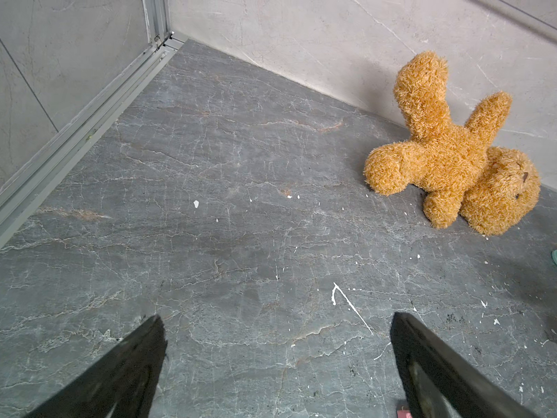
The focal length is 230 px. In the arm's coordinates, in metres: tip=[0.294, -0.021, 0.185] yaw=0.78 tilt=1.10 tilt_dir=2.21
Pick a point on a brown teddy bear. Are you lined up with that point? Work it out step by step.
Brown teddy bear: at (502, 196)
Where the gripper would land, going straight down: (235, 356)
Gap right in the picture ≈ 0.377 m
Gap up in the picture ≈ 0.194 m
Picture right, in the arm's axes = (cos(yaw), sin(yaw)) = (cos(0.78), sin(0.78)) = (0.711, 0.703)
Picture up, in the arm's axes = (-sin(yaw), cos(yaw)) = (-0.703, 0.711)
Move = gap right * picture right + gap up * picture up = 0.377 * (0.711, 0.703) + 0.194 * (-0.703, 0.711) = (0.132, 0.403) m
New position = tip + move = (0.294, -0.021) + (0.132, 0.403) = (0.426, 0.382) m
Distance to move = sqrt(0.132^2 + 0.403^2) = 0.424 m
Lined up (within 0.02 m)? 0.424 >= 0.02, so no
